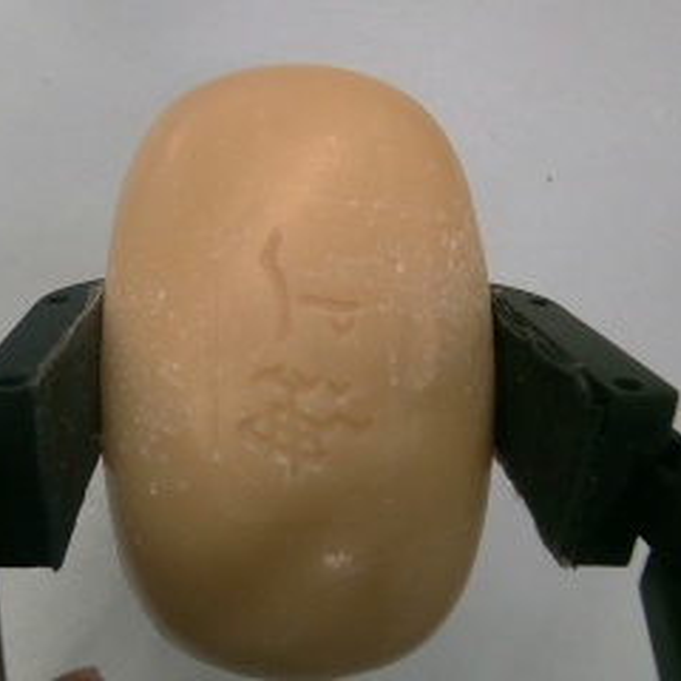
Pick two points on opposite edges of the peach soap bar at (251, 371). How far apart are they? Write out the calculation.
Real size ~ 5.6 cm
Edge pixels: (103, 371), (492, 371)
Size in pixels = 492 - 103 = 389 px
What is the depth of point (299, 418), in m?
0.08
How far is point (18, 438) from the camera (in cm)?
7.2
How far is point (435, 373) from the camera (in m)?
0.08
